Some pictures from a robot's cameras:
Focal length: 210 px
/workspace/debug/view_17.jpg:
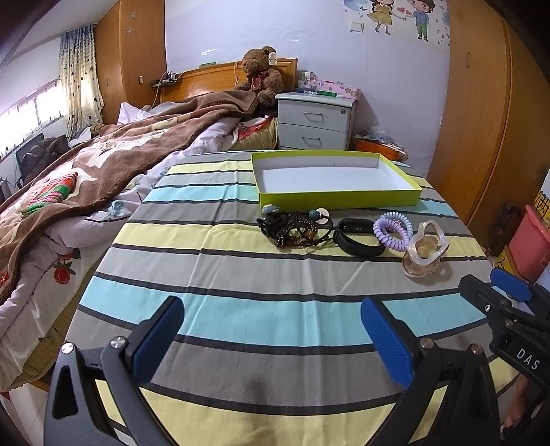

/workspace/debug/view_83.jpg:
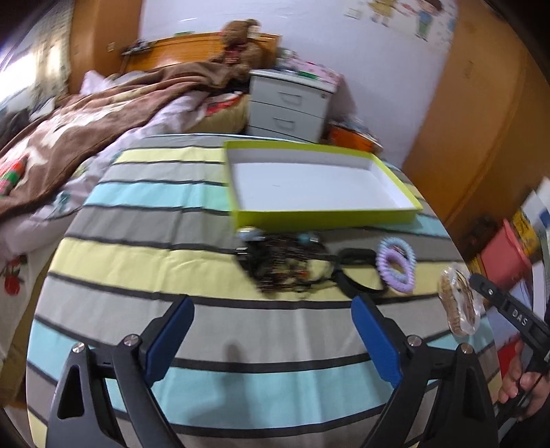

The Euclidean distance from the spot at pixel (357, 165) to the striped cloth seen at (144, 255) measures 0.362 m.
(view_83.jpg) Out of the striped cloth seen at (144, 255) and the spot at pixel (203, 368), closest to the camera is the spot at pixel (203, 368).
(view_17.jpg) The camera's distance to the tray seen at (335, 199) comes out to 0.275 m.
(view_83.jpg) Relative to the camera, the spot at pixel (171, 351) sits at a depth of 0.078 m.
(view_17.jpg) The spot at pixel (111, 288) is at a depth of 0.187 m.
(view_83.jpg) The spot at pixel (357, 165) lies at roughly 0.353 m from the camera.
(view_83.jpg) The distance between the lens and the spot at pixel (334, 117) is 1.200 m.
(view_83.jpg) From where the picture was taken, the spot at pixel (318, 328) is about 0.158 m away.
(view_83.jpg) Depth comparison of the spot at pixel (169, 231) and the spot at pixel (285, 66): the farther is the spot at pixel (285, 66).
